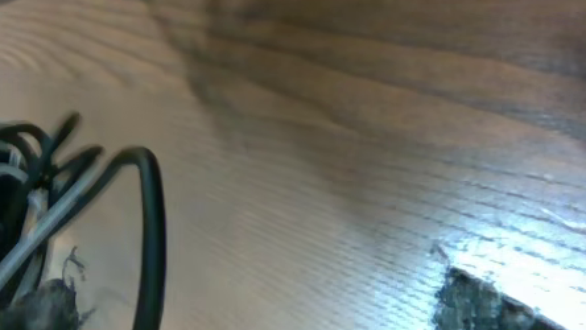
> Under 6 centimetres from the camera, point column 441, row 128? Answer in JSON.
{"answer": false}
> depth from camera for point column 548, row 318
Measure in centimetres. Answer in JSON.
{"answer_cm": 13.7}
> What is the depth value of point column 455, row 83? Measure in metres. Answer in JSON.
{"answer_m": 0.139}
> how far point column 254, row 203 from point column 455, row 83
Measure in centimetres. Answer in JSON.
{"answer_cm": 11.2}
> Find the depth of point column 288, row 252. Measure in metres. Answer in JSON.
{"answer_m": 0.206}
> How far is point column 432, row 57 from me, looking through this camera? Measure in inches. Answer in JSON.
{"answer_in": 5.6}
